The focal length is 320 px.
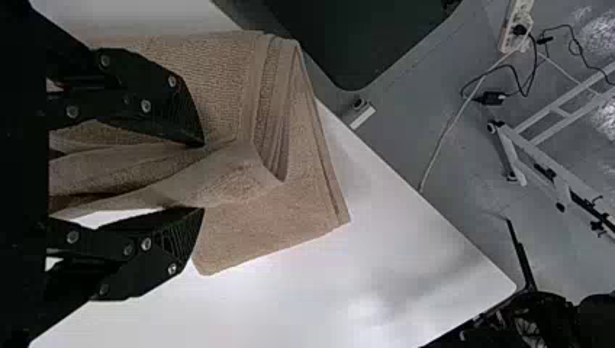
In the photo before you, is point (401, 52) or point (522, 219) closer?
point (401, 52)

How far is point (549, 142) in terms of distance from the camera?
5.651ft

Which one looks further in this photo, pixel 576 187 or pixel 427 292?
pixel 576 187

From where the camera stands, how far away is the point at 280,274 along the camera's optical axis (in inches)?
17.55

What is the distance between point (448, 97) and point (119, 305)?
4.323 ft

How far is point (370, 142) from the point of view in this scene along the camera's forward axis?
1.38 metres

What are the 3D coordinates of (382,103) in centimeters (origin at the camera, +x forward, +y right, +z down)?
(126.5, 28.1, -27.8)

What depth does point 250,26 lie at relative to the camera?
100.0cm

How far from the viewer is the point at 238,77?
0.739 ft

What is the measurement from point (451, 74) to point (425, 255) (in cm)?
98.7

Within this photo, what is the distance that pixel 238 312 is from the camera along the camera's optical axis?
0.48 meters

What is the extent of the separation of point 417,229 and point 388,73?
2.877 ft

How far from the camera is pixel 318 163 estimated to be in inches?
12.19

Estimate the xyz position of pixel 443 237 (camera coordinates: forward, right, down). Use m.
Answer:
(0.477, 0.199, 0.098)

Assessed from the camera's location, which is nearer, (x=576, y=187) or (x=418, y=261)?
(x=418, y=261)

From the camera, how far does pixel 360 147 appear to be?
33.4cm

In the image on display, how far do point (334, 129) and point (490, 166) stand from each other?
161.4cm
